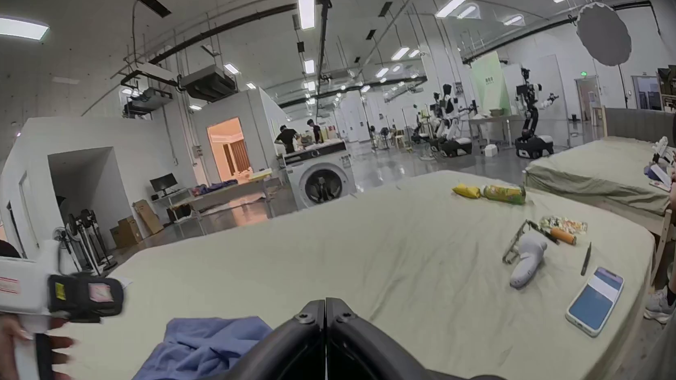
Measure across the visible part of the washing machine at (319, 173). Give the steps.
Actual span ~ 59.4 cm
Edges: (290, 183), (350, 163)
Apparent span = sqrt((350 - 290)**2 + (183 - 163)**2) = 63 px
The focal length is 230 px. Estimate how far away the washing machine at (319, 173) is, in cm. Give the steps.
Depth = focal length * actual span / apparent span = 230 * 59.4 / 63 = 216.9 cm
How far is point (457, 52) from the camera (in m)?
5.582
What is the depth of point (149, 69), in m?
3.178
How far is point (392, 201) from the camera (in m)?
0.940
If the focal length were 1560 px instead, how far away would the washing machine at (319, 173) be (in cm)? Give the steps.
Depth = focal length * actual span / apparent span = 1560 * 59.4 / 63 = 1470.9 cm
